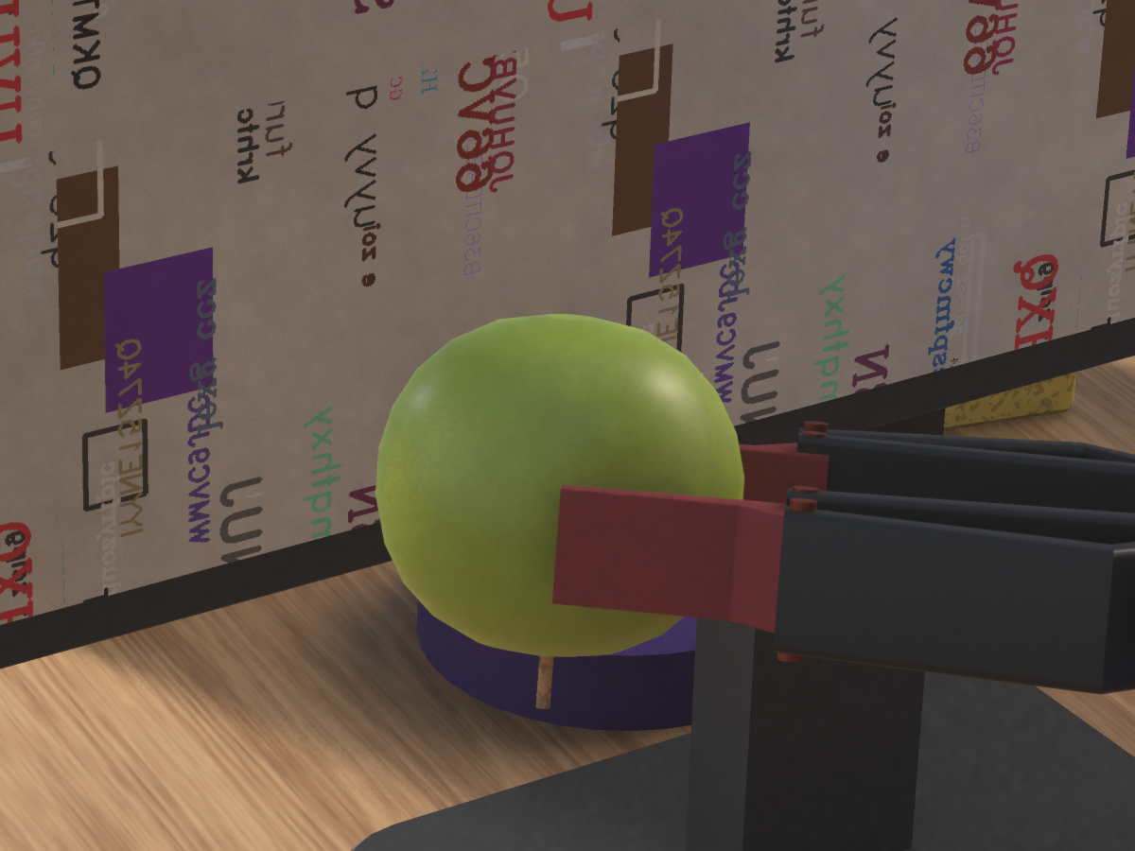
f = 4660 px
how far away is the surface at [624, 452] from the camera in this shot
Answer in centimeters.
About 79.9 cm
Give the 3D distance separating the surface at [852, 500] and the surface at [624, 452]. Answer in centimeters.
About 4.2 cm
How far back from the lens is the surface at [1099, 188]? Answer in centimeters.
About 114.8 cm
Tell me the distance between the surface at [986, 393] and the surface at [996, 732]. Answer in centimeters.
About 15.2 cm
